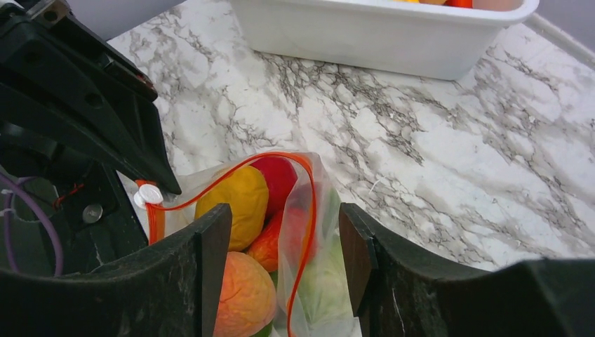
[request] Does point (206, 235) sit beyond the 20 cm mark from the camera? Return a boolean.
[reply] False
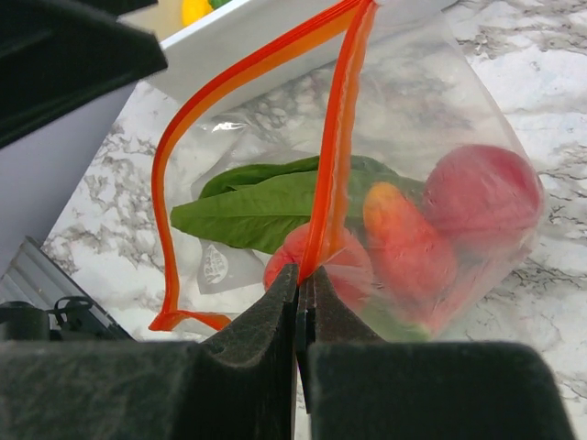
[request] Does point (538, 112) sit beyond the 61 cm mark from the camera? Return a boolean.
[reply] False
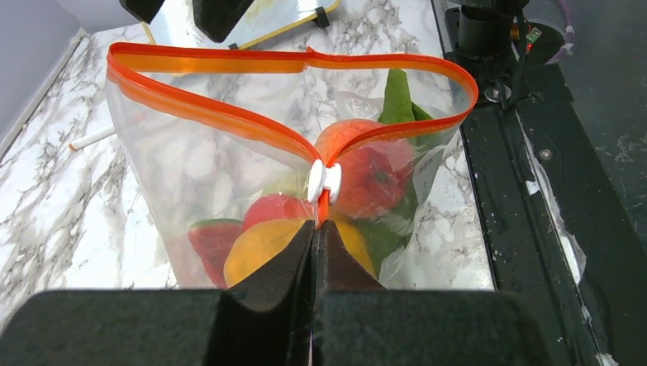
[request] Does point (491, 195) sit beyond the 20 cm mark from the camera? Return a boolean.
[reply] True
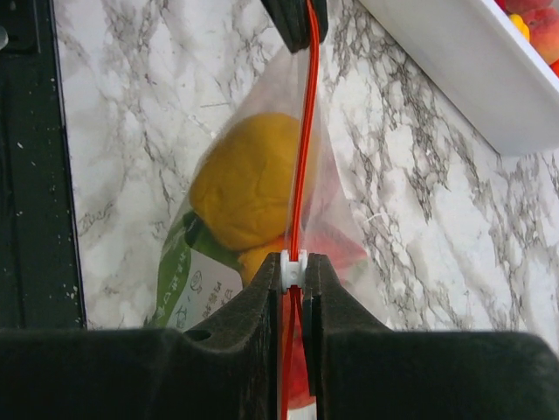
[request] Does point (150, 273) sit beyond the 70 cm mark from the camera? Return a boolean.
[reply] False
